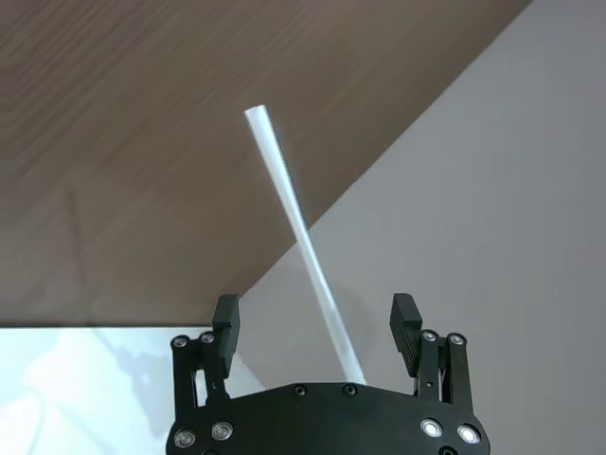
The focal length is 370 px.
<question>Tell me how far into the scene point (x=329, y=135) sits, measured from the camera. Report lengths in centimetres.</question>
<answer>59.1 cm.</answer>
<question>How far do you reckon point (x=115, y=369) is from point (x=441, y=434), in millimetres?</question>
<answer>470 mm.</answer>
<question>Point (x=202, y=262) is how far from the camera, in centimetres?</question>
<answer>59.1 cm.</answer>
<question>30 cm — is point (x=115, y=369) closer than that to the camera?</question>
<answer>No.</answer>
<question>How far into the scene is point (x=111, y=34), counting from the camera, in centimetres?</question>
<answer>25.9 cm.</answer>
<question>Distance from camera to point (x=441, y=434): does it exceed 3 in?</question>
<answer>Yes.</answer>
